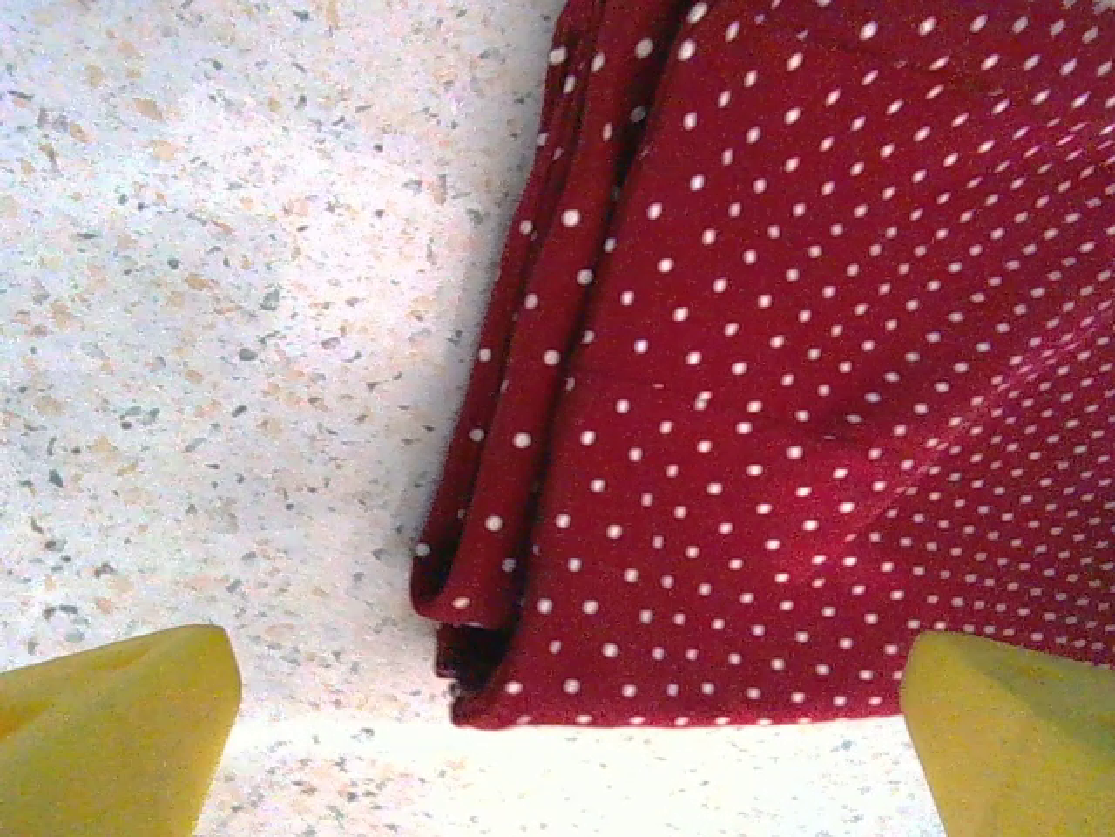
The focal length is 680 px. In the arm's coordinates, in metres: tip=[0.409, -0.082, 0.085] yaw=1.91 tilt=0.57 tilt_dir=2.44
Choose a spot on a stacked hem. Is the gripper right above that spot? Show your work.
Stacked hem: at (479, 576)
Going straight down, the gripper lands at: (422, 520)
Offset right in the image ~ 0.007 m
Offset up in the image ~ -0.009 m
Image right, in the arm's axes = (cos(yaw), sin(yaw)) = (cos(1.91), sin(1.91)) = (-0.333, 0.943)
Image up, in the arm's axes = (-sin(yaw), cos(yaw)) = (-0.943, -0.333)
Move = offset right * image right + offset up * image up = 0.007 * (-0.333, 0.943) + (-0.009) * (-0.943, -0.333) = (0.006, 0.010) m
Goal = tip + move = (0.409, -0.082) + (0.006, 0.010) = (0.415, -0.072) m
Length of the move = sqrt(0.006**2 + 0.010**2) = 0.012 m
Lined up (within 0.02 m)? 0.012 < 0.02, so yes
